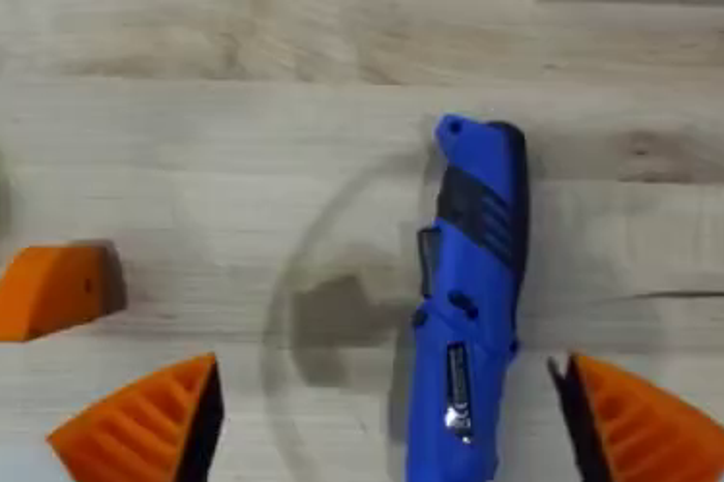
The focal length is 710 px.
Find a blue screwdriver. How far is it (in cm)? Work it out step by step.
Position in the image: (475, 241)
Edges: (415, 335), (518, 342)
Apparent size = √((518 − 415)² + (342 − 335)²) = 103 px
Physical size ≈ 5.1 cm
Distance from the camera = focal length × physical size / apparent size = 710 × 5.1 / 103 = 35.2 cm
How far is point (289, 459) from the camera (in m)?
0.394
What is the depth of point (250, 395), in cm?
38.9
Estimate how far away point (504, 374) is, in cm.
35.4
